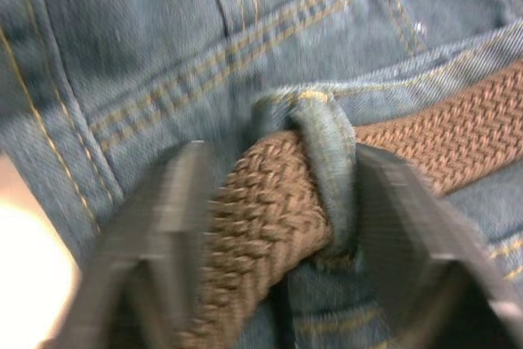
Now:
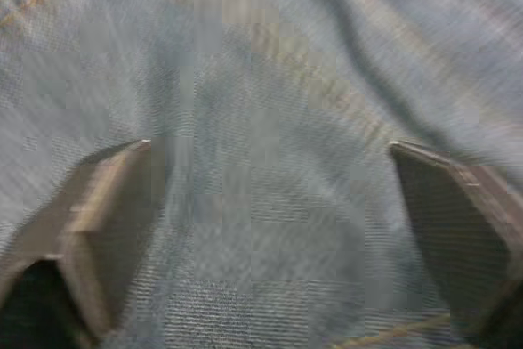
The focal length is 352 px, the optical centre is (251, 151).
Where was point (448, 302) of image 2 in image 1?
on the gripper
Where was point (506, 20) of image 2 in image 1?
out of view
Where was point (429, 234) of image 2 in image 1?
on the gripper
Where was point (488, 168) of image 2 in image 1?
on the gripper
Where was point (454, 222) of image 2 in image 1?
on the gripper
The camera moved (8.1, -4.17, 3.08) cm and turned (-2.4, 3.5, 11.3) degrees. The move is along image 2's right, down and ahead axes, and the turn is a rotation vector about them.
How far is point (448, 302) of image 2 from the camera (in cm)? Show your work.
Same point in image 1: it moves with the camera, so can't triangulate
Depth by eye ≈ 7.3 cm
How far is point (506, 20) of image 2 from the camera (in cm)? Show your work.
Same point in image 1: out of view, so can't triangulate
Depth by eye ≈ 15.7 cm
